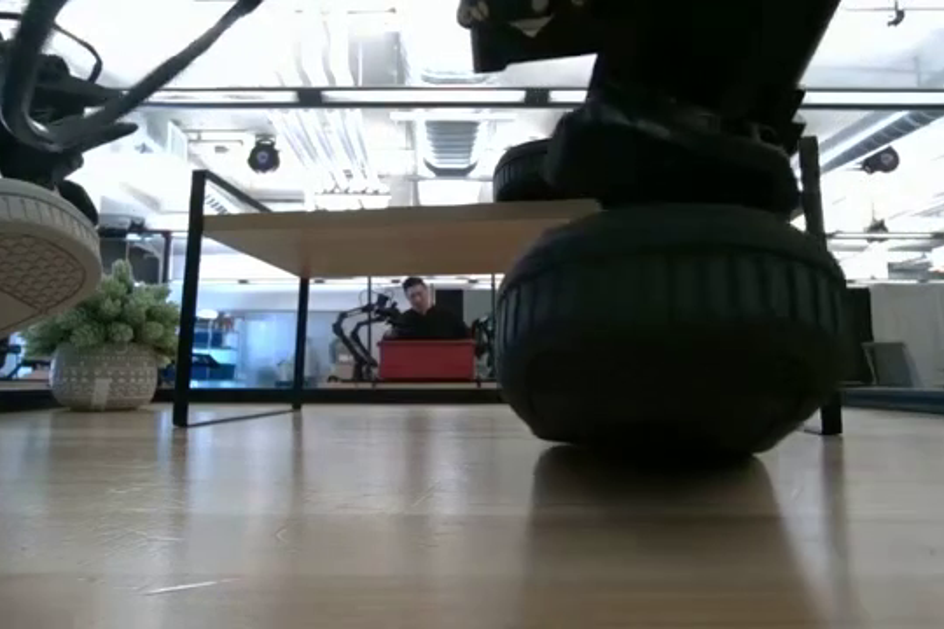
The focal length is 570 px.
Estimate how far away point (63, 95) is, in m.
0.35
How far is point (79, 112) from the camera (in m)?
0.45
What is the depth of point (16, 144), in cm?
38.0
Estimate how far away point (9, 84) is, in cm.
34.2
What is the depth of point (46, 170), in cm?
38.8
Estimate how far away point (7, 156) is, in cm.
37.3
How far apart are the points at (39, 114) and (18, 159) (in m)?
0.08
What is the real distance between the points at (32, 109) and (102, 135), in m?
0.10
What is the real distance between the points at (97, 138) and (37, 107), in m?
0.10
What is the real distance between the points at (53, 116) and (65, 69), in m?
0.04
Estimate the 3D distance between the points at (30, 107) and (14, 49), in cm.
6.5
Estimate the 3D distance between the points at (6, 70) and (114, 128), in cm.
6.7
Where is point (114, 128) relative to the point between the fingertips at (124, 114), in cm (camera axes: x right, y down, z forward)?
-0.7, 0.9, 0.0
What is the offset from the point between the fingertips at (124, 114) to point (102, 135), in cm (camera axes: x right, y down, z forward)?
-1.4, 1.4, -0.1
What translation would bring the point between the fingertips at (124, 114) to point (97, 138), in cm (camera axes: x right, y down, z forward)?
-1.8, 1.6, 0.0
